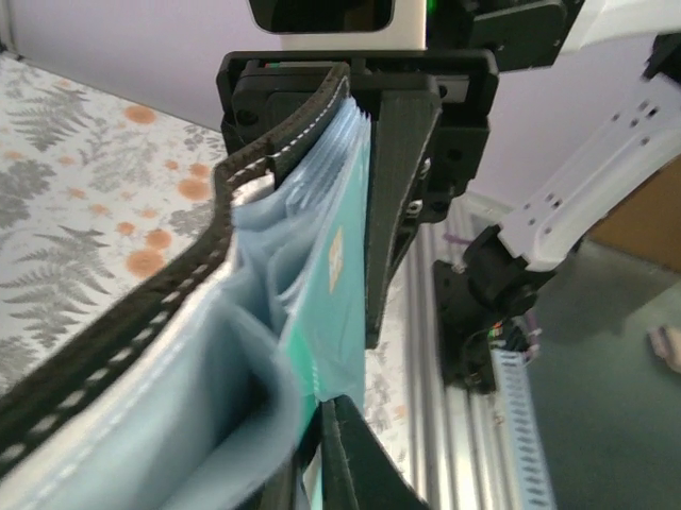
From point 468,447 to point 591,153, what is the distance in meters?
0.321

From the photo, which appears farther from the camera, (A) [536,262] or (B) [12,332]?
(A) [536,262]

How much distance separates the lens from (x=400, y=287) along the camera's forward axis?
2.066 ft

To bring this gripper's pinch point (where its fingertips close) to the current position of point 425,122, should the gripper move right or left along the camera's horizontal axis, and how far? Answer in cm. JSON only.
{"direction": "right", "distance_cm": 3.3}

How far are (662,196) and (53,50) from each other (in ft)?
3.410

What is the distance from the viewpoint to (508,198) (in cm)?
86.1

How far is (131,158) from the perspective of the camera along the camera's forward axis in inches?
23.66

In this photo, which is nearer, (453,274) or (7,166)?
(7,166)

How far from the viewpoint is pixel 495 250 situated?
52.5cm

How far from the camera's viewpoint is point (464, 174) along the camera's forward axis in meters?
0.197

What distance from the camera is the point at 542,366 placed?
624mm

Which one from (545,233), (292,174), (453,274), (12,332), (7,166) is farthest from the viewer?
(453,274)

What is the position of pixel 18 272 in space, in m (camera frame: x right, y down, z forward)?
(-0.325, 0.018, 0.435)

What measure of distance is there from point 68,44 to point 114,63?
0.248 feet

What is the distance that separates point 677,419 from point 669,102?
0.465 metres

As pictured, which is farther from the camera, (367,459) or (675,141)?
(675,141)

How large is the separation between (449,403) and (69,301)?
0.421 meters

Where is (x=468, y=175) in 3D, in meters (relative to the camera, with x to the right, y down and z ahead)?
(0.053, -0.033, 0.197)

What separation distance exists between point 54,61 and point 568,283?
0.920 m

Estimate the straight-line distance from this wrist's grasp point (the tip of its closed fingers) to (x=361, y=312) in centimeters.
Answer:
4.0

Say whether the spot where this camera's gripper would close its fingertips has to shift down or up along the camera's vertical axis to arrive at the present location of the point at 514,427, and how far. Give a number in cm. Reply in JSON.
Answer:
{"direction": "down", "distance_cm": 16.2}

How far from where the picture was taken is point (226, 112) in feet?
0.556

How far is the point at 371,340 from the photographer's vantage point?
0.454 ft

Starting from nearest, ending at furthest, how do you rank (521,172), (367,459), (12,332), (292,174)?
(367,459)
(292,174)
(12,332)
(521,172)

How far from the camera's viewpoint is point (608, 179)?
0.435 metres

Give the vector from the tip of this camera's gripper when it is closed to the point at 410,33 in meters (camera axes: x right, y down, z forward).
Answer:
(0.030, -0.111, 0.065)

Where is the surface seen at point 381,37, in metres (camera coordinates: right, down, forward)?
(0.014, -0.076, 0.161)
